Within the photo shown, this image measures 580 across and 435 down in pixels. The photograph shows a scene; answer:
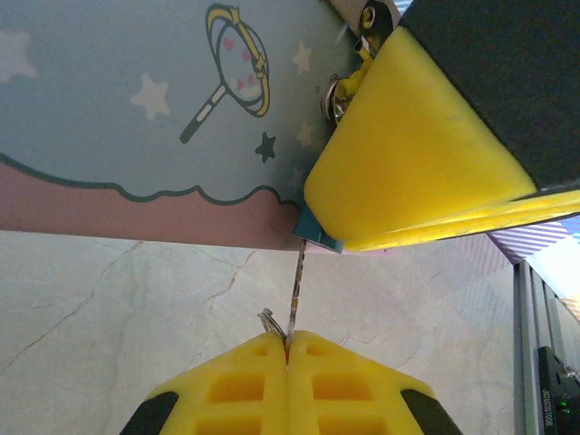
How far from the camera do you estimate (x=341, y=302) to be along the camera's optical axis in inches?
9.78

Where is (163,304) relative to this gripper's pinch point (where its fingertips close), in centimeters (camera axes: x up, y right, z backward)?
(-0.6, -5.9, -7.6)

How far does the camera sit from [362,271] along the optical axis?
0.939 feet

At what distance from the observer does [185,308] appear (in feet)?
0.575

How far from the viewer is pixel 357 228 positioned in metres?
0.077

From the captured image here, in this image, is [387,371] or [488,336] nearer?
[387,371]

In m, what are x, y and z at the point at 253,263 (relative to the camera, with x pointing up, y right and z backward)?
(-0.027, -0.019, -0.220)

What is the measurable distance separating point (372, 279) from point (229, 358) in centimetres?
22.8

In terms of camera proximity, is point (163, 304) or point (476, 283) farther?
point (476, 283)

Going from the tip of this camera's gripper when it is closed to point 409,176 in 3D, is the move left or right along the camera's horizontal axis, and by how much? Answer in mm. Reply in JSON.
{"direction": "right", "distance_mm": 22}

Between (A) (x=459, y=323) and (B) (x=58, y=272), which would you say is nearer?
(B) (x=58, y=272)

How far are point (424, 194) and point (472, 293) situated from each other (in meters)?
0.384

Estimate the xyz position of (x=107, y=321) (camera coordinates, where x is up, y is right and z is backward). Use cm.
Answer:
(-4.4, -7.5, -15.0)

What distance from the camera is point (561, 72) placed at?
0.054m

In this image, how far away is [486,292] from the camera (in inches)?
16.34

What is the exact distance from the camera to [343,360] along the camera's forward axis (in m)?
0.074

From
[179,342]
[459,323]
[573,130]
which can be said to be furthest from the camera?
[459,323]

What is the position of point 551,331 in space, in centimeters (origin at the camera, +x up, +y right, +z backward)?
(-15.1, 35.8, -47.3)

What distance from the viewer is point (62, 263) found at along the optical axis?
152mm

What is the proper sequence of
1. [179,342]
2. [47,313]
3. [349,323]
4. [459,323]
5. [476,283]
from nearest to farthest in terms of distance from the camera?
[47,313], [179,342], [349,323], [459,323], [476,283]

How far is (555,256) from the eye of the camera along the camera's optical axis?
57.1 cm

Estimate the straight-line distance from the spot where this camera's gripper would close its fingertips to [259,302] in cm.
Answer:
11.4

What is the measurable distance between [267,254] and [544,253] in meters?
0.558

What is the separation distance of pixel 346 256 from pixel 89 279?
187mm

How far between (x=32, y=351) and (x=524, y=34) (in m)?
0.169

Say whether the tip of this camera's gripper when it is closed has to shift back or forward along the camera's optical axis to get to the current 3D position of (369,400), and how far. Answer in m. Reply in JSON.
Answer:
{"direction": "back", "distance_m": 0.029}

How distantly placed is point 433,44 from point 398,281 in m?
0.273
